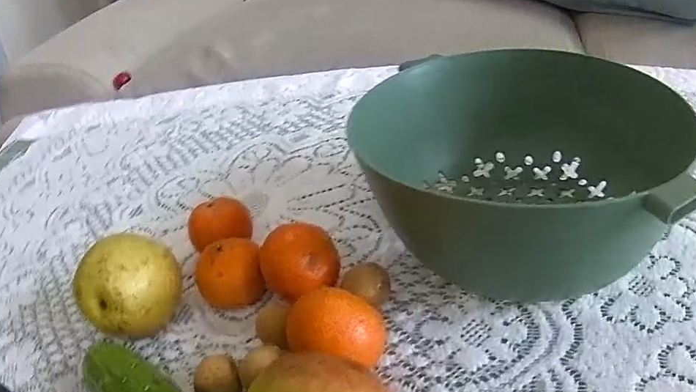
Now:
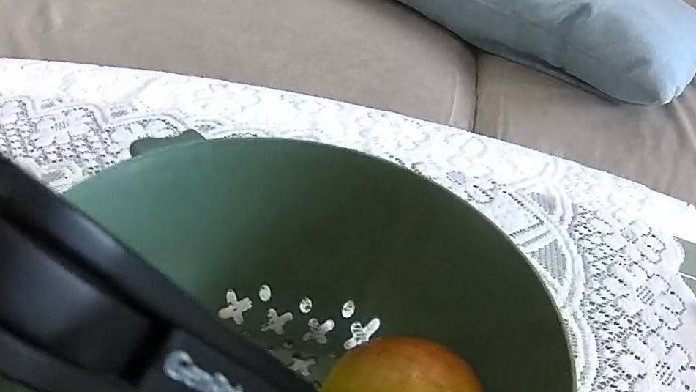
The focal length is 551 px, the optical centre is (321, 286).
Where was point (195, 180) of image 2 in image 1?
[440, 84]
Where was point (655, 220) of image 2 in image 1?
out of view
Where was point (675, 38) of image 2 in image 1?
out of view
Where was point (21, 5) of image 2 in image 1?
[184, 54]
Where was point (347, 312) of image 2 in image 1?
[551, 160]
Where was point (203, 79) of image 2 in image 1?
[380, 67]
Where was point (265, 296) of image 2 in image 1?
[496, 161]
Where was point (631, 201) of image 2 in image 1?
out of view
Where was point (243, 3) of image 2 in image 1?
[380, 14]
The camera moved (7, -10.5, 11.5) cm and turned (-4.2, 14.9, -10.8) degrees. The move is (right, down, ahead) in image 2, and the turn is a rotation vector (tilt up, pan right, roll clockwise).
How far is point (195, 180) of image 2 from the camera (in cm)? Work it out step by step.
Match in image 1: (440, 84)
Lens distortion: too large to triangulate
Estimated depth: about 22.7 cm
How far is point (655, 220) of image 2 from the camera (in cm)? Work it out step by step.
Match in image 1: out of view, so can't triangulate
Estimated depth: about 38.0 cm
